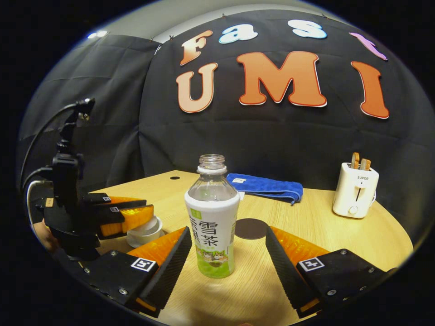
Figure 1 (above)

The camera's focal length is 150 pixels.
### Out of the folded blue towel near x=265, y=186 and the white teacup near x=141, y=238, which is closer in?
the white teacup

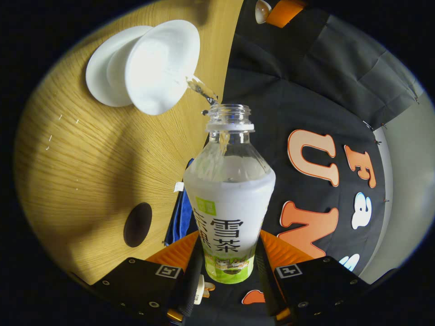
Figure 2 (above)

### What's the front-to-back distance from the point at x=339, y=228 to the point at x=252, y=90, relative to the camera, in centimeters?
22 cm

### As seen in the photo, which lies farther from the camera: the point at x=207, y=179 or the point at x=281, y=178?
the point at x=281, y=178

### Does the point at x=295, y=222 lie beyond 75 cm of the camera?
no

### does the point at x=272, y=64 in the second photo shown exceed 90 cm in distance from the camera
no

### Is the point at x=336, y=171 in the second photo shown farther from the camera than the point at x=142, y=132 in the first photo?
no

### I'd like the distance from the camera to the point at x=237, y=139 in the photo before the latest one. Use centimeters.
63 cm

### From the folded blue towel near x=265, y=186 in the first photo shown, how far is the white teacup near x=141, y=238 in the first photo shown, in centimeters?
44 cm

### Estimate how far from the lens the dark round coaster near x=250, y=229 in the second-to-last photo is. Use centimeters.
31 cm

